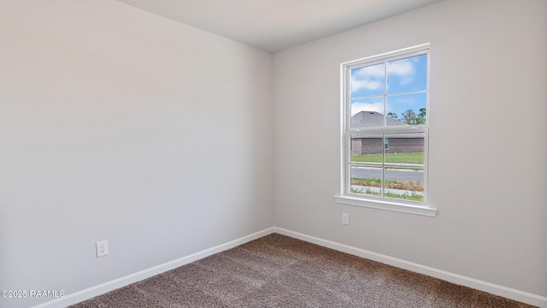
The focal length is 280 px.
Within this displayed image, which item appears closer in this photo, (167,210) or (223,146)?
(167,210)

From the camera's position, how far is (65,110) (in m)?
2.02

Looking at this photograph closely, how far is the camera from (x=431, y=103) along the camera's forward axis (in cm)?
238

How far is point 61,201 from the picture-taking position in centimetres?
201

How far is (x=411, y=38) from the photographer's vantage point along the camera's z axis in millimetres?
2459

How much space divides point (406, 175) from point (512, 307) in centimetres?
116

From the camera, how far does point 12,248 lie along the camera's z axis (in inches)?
71.3

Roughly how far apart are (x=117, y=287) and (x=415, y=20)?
3330 millimetres

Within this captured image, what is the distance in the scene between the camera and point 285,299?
6.91 feet

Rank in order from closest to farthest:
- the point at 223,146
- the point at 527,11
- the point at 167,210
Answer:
the point at 527,11
the point at 167,210
the point at 223,146

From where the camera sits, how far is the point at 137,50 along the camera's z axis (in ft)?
7.75

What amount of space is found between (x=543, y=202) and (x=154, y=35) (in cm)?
324

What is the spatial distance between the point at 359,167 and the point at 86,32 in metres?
2.65

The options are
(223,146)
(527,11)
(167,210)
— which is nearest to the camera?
(527,11)

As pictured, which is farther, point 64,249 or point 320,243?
point 320,243

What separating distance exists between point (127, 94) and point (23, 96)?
2.15ft

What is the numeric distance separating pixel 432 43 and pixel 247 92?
74.7 inches

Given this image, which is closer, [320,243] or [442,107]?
[442,107]

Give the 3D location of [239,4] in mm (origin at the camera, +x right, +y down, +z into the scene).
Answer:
(-276, -1219, 2299)

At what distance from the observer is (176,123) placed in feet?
8.66

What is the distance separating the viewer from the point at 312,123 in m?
3.21

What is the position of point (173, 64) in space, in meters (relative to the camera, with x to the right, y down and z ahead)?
(-0.92, -0.82, 2.60)

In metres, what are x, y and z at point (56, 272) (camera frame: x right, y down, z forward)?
(-1.53, 0.84, 1.99)
